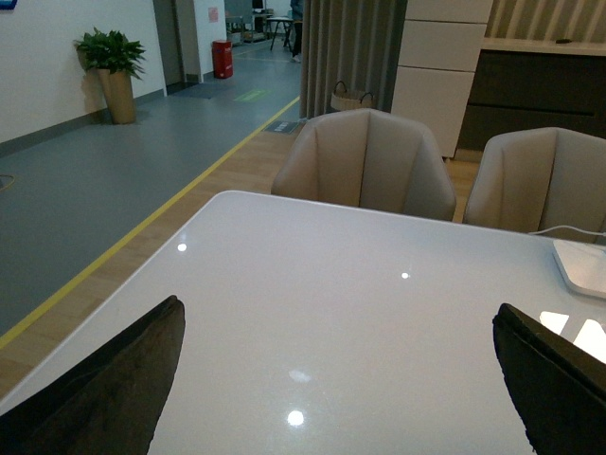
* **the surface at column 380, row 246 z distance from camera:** 752mm.
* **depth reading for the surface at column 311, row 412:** 428mm.
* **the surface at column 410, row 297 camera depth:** 614mm.
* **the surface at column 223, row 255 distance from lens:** 696mm.
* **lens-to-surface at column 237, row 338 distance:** 523mm.
